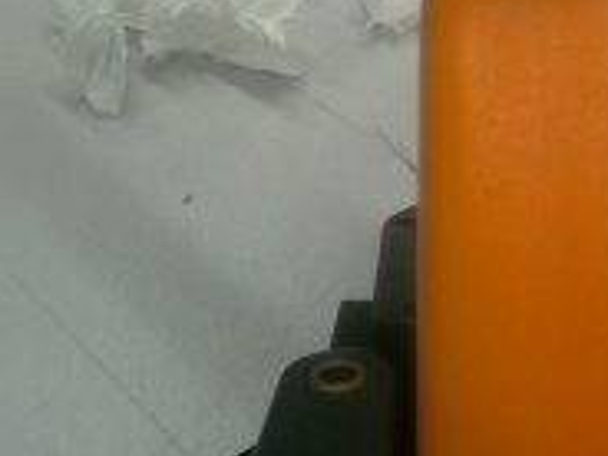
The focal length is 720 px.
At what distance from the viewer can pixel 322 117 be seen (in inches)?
8.44

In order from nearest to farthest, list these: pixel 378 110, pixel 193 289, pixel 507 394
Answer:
pixel 507 394 → pixel 193 289 → pixel 378 110

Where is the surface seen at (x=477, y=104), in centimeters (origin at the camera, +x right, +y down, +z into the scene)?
(1.8, -1.3, 7.1)

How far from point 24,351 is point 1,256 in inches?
1.23

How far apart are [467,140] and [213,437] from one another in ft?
0.38

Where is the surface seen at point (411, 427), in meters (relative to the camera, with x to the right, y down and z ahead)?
(0.011, 0.021, 0.075)

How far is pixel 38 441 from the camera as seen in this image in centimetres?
17.4

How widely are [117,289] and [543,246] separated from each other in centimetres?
14.6

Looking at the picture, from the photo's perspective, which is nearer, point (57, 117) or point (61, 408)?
point (61, 408)

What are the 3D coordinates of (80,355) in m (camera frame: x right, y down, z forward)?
(-0.052, 0.031, 0.185)

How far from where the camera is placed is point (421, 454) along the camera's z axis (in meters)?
0.07

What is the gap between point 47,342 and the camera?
18.9cm

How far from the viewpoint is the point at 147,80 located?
23.6 centimetres

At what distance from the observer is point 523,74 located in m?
0.07

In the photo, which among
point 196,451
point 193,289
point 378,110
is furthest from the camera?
point 378,110

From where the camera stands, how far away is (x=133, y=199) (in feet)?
0.69

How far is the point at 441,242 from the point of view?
70 millimetres

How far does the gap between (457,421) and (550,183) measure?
0.02 metres

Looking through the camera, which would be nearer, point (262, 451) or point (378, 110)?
point (262, 451)

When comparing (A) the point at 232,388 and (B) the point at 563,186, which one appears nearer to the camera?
(B) the point at 563,186

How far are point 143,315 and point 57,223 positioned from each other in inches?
1.62

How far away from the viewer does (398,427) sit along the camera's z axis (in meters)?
0.07
